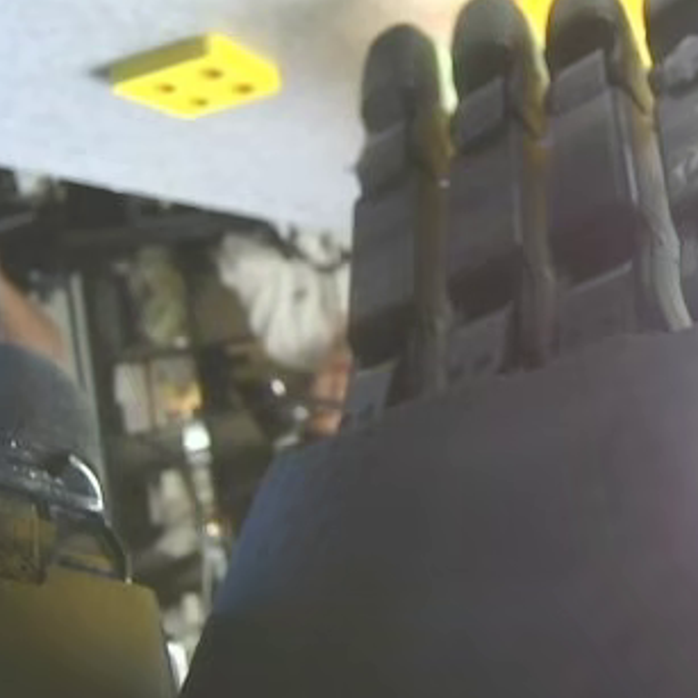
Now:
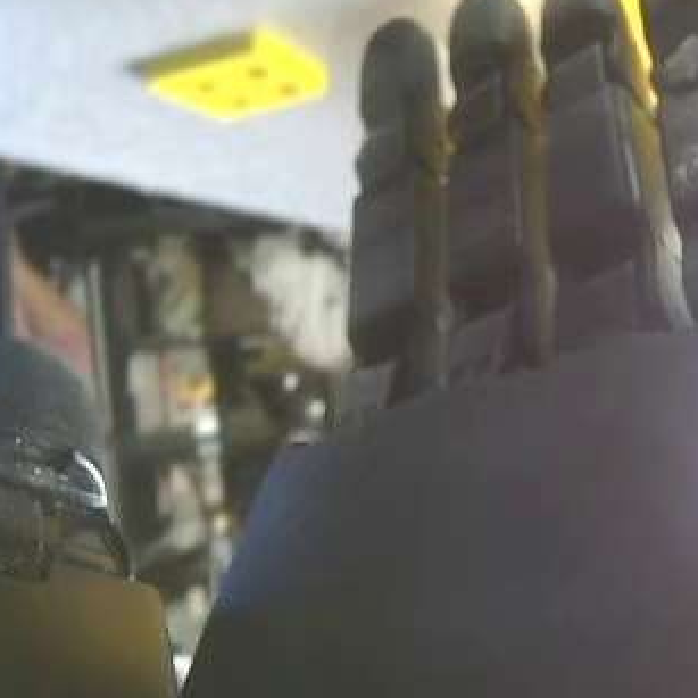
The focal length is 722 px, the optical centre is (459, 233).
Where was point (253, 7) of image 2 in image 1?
[204, 13]
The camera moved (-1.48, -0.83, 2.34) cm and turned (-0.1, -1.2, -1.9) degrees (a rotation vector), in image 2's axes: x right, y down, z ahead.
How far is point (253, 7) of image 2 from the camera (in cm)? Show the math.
Match in image 1: (204, 13)
Lens distortion: small
Corrected for the turn = (204, 13) rotated by (0.1, 1.2, 1.9) degrees = (228, 5)
Shift in x = 228 - 253 = -25 px
Pixels from centre = 228 - 459 = -231 px
Depth = (focal length * move right - pixels from centre * move ahead) / shift = (722 * (-1.48) - (-231) * 2.34) / (-25) = (-1068.56 - (-540.54)) / (-25) = -528.02 / (-25) = 21.1 cm
